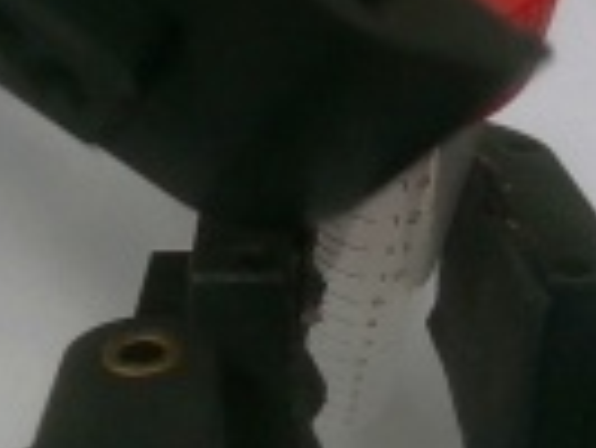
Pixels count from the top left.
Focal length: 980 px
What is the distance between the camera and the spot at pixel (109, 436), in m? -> That's 0.063m.
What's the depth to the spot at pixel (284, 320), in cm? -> Somewhere near 7.6cm.
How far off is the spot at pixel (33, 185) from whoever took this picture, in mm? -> Roughly 246mm from the viewpoint.
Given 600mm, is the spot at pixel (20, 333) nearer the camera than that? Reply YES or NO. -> YES
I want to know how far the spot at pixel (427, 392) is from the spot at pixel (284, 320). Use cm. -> Somewhere around 14.6cm.
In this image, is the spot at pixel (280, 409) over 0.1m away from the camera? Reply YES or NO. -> NO
